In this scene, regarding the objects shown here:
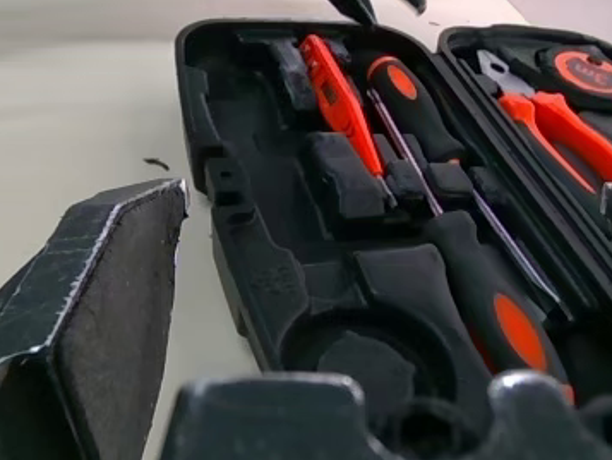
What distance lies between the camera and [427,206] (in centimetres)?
28.4

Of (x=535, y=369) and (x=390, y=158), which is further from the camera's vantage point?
(x=390, y=158)

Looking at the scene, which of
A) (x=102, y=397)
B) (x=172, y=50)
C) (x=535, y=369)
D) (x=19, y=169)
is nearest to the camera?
(x=102, y=397)

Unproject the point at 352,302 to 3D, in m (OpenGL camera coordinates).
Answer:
(0.017, -0.025, -0.237)

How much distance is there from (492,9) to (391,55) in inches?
7.04

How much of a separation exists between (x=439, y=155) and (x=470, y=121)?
0.037m

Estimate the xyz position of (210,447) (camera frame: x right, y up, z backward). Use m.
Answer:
(-0.007, -0.015, -0.050)

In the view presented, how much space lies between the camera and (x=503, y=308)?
0.242 meters

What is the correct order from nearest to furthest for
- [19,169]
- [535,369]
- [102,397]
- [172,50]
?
[102,397], [535,369], [19,169], [172,50]

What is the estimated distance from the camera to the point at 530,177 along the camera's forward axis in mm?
300

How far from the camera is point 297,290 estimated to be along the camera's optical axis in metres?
0.232

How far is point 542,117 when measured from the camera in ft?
1.145

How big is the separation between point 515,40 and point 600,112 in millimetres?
74

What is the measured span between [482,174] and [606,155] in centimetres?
7.4

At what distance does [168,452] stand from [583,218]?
0.267 meters

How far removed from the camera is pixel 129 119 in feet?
1.041

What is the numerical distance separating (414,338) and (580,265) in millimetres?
84

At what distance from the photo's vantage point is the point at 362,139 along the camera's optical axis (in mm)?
300

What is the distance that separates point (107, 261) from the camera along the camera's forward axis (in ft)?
0.237

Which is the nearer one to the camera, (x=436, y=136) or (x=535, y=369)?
(x=535, y=369)

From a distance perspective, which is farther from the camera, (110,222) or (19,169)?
(19,169)

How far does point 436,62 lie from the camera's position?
360 mm

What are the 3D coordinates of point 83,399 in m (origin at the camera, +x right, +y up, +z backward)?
(-0.021, -0.016, -0.066)
